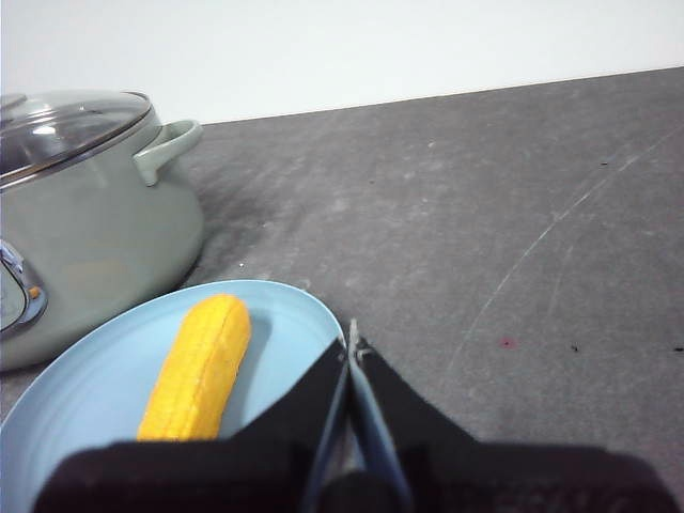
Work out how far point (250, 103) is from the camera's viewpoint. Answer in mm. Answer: 817 mm.
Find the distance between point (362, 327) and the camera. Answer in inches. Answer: Around 12.9 in.
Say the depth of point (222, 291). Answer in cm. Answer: 35.7 cm or so.
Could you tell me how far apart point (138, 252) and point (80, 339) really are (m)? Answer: My estimate is 0.071 m.
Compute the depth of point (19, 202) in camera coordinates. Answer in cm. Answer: Close to 28.9 cm.
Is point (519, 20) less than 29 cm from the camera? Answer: no
